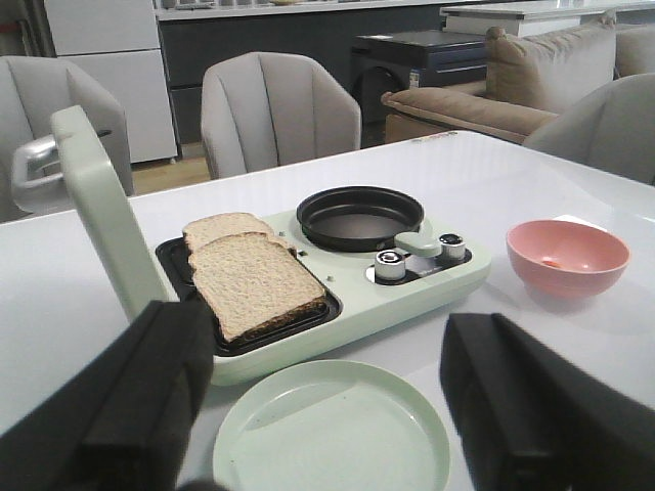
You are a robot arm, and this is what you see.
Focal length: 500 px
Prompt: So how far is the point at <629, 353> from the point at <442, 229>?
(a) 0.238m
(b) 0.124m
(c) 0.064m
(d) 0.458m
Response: (a)

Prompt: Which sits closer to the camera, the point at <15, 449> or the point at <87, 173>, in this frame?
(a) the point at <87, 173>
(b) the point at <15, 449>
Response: (b)

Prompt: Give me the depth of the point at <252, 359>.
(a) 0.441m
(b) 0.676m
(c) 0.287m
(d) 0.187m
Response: (a)

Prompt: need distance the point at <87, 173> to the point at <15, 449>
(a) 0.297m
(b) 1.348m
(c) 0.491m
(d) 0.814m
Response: (a)

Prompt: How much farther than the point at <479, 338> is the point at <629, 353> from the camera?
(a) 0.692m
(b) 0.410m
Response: (b)

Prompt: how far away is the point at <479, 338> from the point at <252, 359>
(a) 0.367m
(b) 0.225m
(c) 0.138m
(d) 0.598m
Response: (a)

